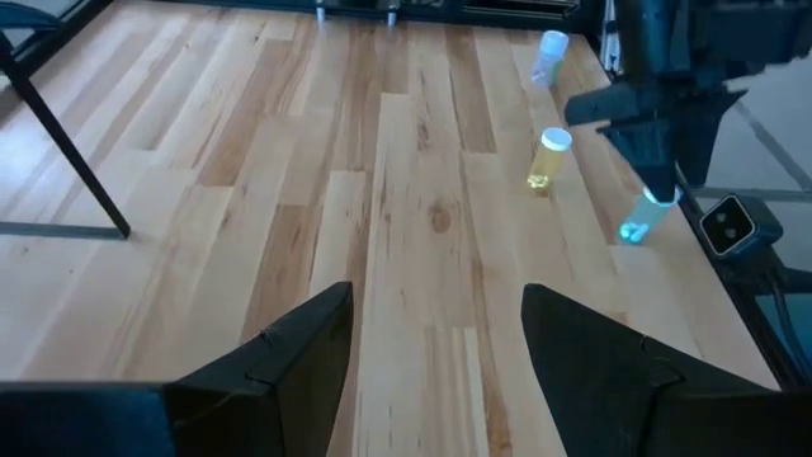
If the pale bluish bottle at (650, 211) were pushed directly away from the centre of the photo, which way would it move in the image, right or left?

right

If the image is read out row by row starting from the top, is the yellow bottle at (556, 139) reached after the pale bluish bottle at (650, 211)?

no

